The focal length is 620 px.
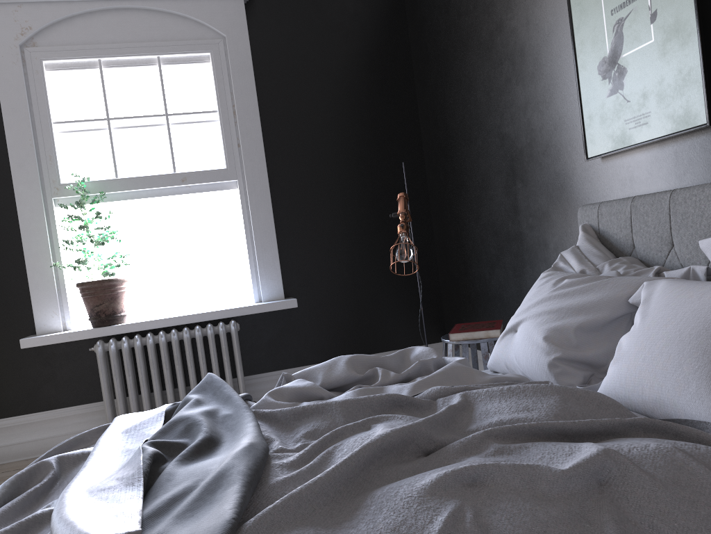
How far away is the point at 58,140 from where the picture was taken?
4586mm

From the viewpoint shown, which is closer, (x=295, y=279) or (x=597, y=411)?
(x=597, y=411)

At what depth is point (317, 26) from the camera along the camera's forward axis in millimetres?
5134

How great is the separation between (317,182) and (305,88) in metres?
0.78

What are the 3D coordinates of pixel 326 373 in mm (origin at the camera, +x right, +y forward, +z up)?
(-112, 2384, -362)

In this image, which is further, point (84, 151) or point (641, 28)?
point (84, 151)

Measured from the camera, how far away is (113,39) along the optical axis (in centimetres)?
466

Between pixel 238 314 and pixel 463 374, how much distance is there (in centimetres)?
285

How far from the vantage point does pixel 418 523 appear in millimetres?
1218

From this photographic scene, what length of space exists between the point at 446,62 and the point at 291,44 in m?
1.32

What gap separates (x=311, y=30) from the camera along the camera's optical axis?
5121mm

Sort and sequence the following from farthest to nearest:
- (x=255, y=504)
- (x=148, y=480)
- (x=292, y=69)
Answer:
(x=292, y=69), (x=148, y=480), (x=255, y=504)

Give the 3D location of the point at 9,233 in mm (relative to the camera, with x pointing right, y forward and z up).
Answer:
(-2579, 4587, 337)

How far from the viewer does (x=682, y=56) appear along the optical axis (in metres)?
2.45

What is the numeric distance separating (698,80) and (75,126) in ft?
13.5

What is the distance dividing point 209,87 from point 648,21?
3.30 meters

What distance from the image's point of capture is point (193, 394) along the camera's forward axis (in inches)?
88.3

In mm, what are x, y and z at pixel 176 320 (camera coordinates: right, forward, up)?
(-1341, 4599, -310)

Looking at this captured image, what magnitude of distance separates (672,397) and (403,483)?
825 mm

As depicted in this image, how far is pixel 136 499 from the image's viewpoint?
1.43 metres

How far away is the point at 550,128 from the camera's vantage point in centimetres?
348

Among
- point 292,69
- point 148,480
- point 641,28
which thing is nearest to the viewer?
point 148,480
